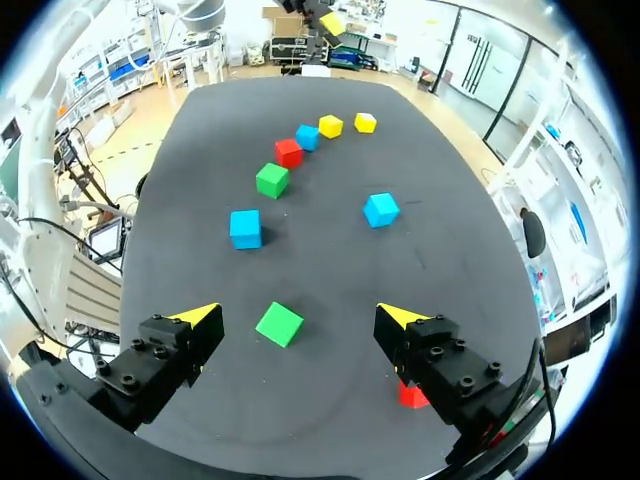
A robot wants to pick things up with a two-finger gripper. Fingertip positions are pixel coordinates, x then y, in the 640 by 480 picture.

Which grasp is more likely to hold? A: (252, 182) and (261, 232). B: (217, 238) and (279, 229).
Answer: B

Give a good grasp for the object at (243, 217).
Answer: [[225, 235], [271, 232]]

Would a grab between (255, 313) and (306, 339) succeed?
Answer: Yes

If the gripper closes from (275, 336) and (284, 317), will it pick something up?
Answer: No

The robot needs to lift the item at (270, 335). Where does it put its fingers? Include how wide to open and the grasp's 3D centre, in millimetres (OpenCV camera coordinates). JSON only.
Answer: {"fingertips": [[257, 311], [304, 341]], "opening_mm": 52, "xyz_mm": [-25, 86, 181]}

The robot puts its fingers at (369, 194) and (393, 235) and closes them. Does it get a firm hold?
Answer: Yes

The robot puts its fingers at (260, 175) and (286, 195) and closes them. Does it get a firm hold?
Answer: Yes

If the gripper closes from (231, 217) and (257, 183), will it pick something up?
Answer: No

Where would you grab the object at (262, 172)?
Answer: [[246, 194], [297, 176]]

